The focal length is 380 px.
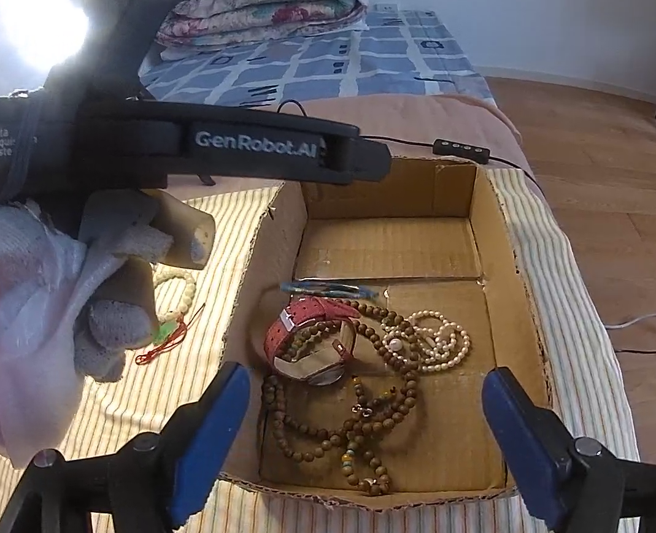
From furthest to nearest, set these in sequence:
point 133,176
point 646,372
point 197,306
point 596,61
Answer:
point 596,61, point 646,372, point 197,306, point 133,176

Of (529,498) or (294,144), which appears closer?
(529,498)

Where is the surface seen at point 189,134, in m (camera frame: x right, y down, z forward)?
(-0.036, -0.034, 0.089)

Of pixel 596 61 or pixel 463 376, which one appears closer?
pixel 463 376

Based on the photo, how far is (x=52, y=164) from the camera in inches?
3.04

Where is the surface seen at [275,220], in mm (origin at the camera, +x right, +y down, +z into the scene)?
(-41, -36, 293)

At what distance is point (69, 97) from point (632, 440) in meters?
0.34

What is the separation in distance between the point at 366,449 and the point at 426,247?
175 mm

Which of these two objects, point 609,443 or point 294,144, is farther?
point 609,443

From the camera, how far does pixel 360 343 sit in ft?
0.86

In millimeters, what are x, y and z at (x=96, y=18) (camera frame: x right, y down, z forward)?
(-66, -67, 72)

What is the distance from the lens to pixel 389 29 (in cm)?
99.3

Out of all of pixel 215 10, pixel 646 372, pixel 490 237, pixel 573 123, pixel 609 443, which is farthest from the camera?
pixel 573 123

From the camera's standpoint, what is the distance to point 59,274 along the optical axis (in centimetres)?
10.0

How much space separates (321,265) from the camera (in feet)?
1.03

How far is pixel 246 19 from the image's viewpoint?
3.171 ft

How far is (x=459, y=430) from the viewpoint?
0.678ft

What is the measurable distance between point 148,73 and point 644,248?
1.53 meters

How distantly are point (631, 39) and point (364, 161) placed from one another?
6.334 ft

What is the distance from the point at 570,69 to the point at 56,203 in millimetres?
1914

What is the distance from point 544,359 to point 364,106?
1.548ft

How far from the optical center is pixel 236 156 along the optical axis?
97 mm

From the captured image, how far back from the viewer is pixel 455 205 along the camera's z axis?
32.4 centimetres
